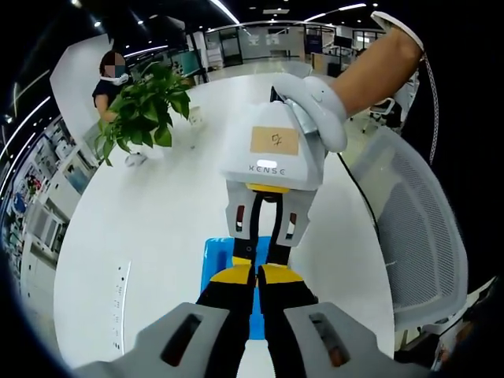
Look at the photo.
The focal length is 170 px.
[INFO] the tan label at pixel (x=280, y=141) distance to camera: 8.8 centimeters
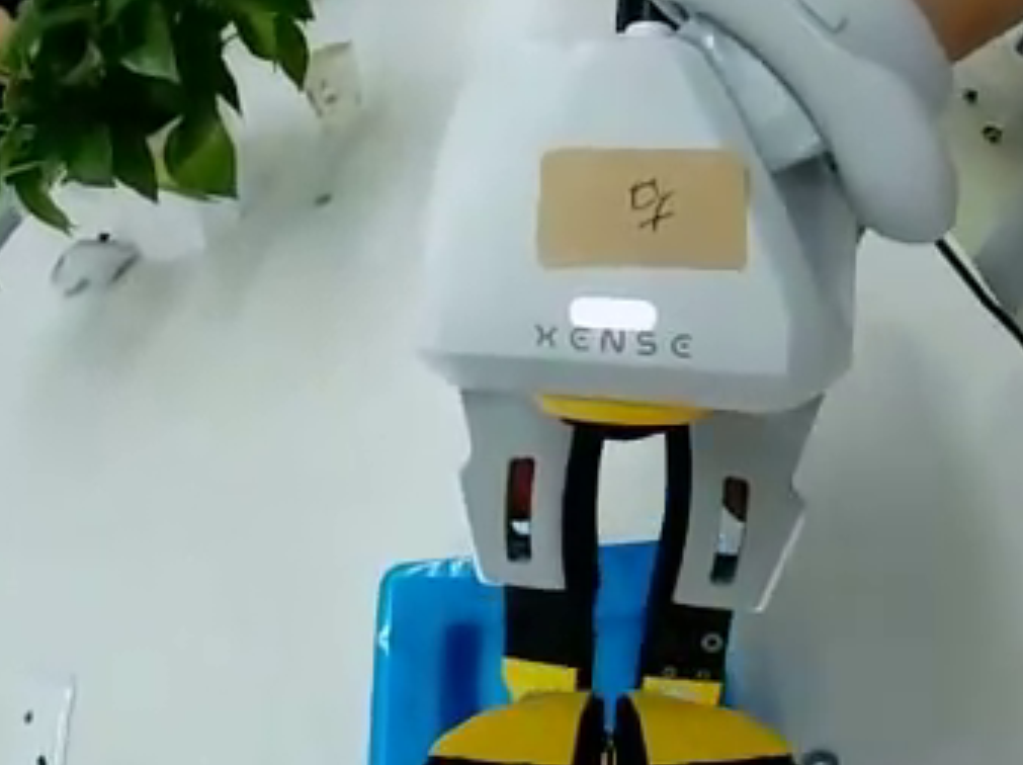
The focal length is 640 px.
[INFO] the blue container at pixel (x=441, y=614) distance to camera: 24.7 centimeters
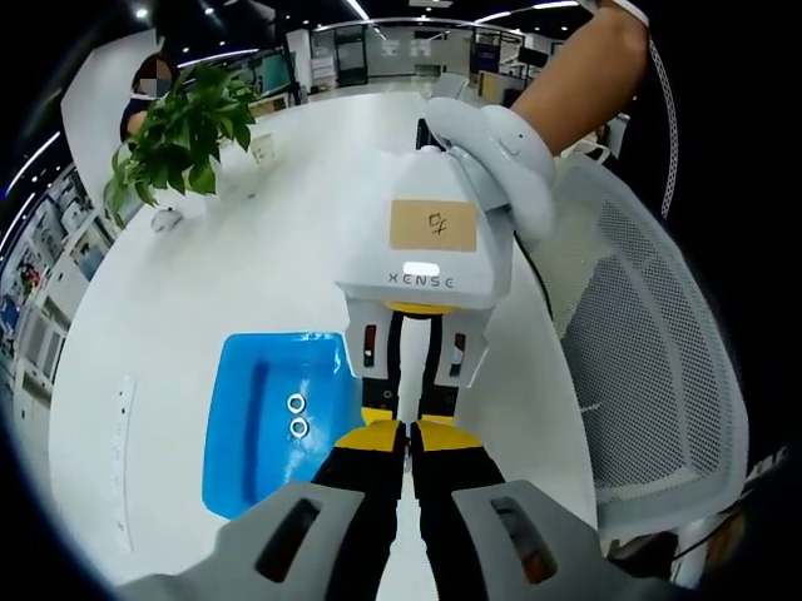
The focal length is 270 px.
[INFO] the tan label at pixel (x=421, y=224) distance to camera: 7.6 centimeters
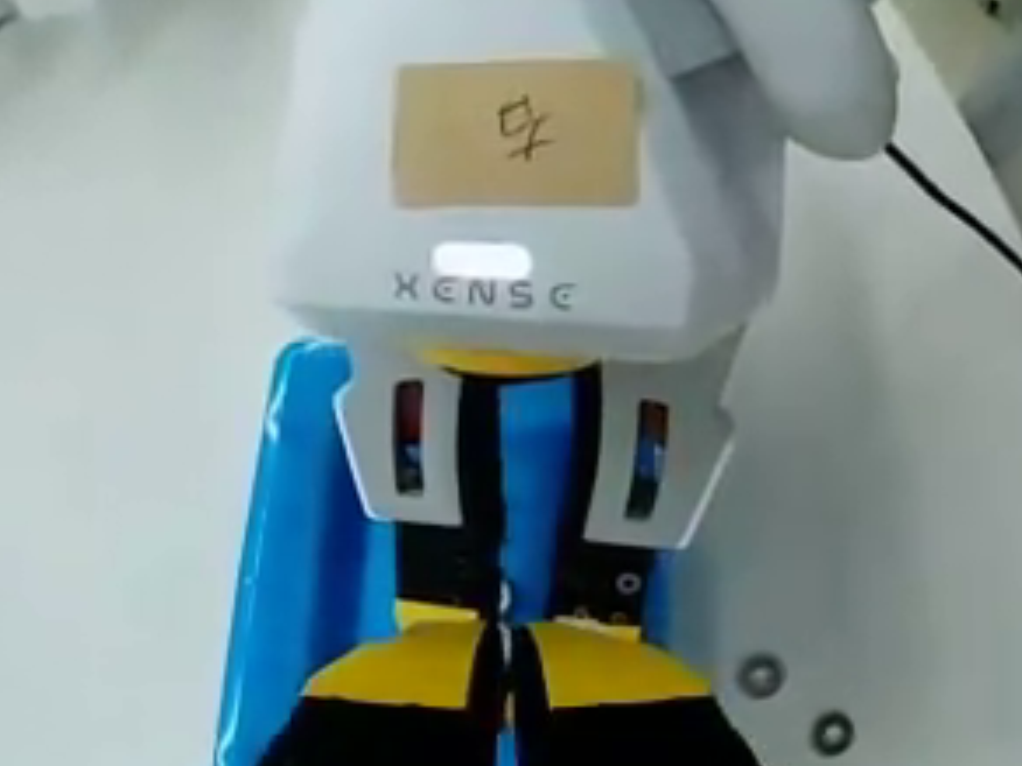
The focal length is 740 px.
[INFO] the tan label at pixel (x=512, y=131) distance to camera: 7.6 centimeters
